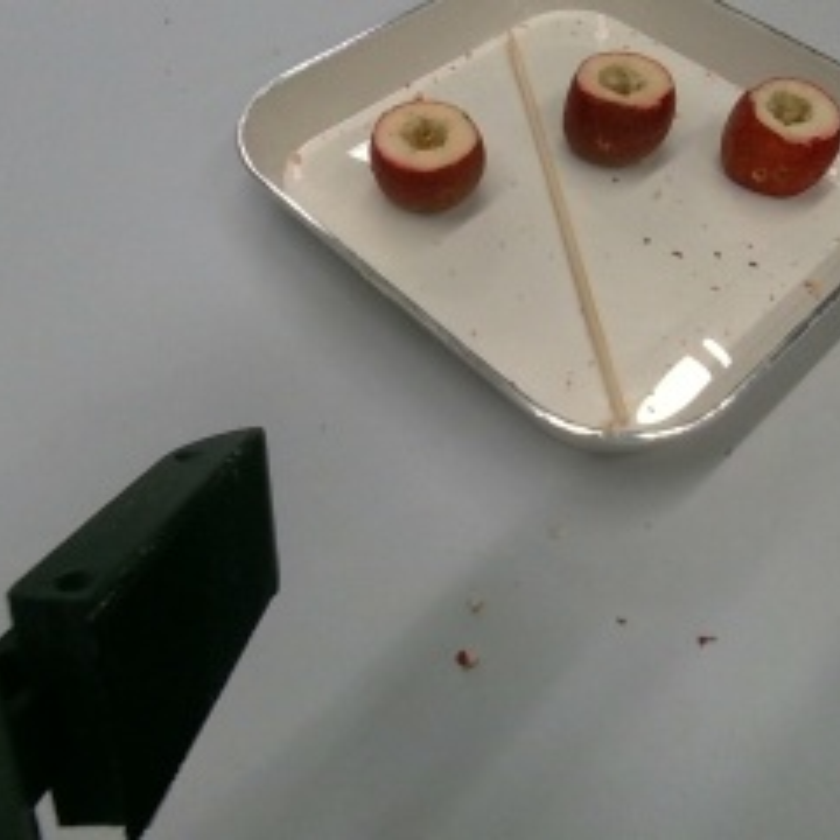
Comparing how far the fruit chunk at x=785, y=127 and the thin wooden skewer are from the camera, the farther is the thin wooden skewer.
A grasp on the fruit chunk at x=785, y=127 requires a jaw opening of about 1 inch.
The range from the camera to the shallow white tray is 8 inches.
